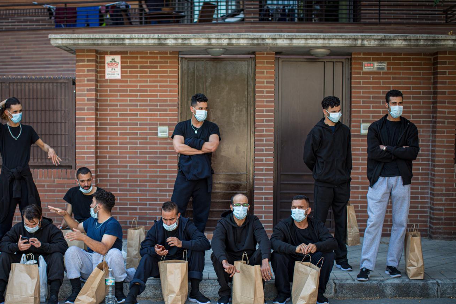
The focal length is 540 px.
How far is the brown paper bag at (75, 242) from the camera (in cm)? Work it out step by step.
Edge pixels: (65, 229), (85, 249)
Real size ≈ 34.9 cm
Apparent size = √((85 − 65)² + (249 − 229)²) = 28 px
Depth = focal length × real size ÷ apparent size = 540 × 34.9 ÷ 28 = 673.1 cm
